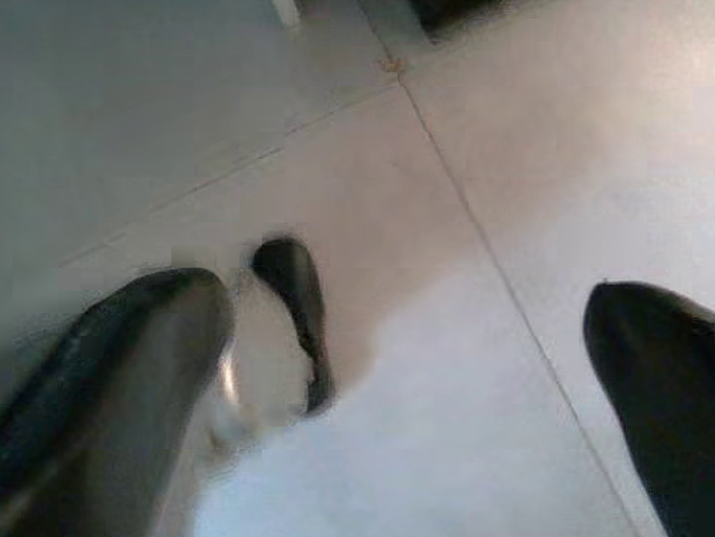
1. Let me know the depth of the spot at pixel (194, 197). In inches, please.
around 25.0 inches
2. What's the distance from my viewpoint to the tiled floor seen at (517, 132), in inches?
around 24.0 inches
3. how far is the tiled floor seen at (517, 132) from the spot at pixel (551, 78) in real life
In inches, please.
around 2.7 inches
4. Estimate how far the spot at pixel (306, 119) lies from the spot at pixel (194, 197) in the physical scene. In inches, please.
around 5.9 inches
5. Checking: how far is the spot at pixel (382, 131) from my camera right now, in inches?
around 24.2 inches
6. Calculate the distance from the spot at pixel (431, 479) to the spot at pixel (537, 115). In inches, please.
around 16.0 inches
7. The spot at pixel (551, 78) closer than 30 inches to the lens?
yes
